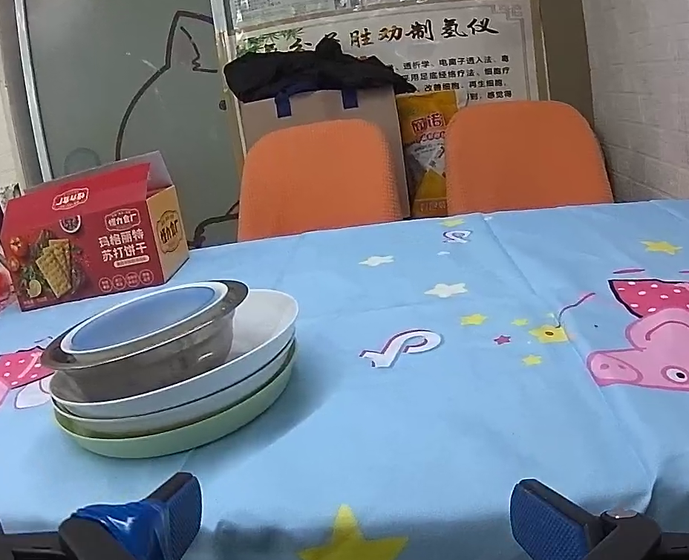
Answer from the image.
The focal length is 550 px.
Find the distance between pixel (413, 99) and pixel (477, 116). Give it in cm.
39 cm.
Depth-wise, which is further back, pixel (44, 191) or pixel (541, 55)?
Pixel (541, 55).
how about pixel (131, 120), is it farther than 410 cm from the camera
No.
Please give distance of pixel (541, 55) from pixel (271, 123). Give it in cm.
82 cm.
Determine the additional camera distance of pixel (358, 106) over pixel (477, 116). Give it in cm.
25 cm.
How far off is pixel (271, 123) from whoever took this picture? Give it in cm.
144 cm.
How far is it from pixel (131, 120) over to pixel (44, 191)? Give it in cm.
116 cm.
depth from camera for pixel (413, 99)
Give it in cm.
151 cm.
